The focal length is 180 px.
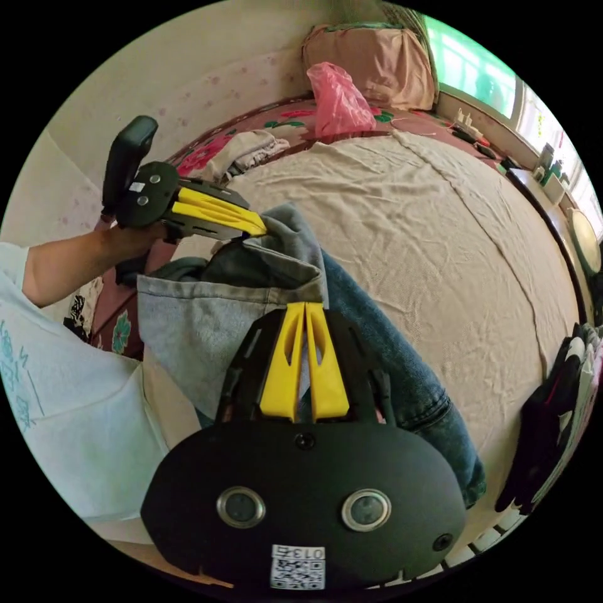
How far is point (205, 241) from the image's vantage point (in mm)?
323

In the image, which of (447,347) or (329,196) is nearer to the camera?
(447,347)

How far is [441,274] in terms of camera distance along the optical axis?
0.215 m

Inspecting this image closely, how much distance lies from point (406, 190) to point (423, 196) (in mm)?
35

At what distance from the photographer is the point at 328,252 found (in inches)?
10.22

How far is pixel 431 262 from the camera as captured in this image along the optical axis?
22.3cm

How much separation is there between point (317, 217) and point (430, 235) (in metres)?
0.199

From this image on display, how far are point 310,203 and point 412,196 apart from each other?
0.662 feet

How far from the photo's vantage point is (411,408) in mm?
145

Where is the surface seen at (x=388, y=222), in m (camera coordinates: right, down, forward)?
(0.147, -0.142, 0.254)

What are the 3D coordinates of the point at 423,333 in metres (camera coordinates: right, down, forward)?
(0.165, 0.034, 0.201)

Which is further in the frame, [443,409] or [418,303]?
[418,303]

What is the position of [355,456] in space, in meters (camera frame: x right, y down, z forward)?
(0.016, 0.044, 0.040)

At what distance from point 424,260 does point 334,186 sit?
0.715ft

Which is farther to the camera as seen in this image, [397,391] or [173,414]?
[173,414]

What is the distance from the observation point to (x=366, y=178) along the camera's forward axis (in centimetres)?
29.0

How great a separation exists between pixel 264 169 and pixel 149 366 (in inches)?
20.79

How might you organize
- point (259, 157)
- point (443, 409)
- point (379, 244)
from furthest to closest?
point (259, 157)
point (379, 244)
point (443, 409)

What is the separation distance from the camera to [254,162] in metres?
0.439

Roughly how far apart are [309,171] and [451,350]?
429 millimetres

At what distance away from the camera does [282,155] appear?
371mm

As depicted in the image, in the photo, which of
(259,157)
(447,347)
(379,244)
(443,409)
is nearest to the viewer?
(443,409)

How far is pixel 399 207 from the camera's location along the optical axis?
0.258 meters
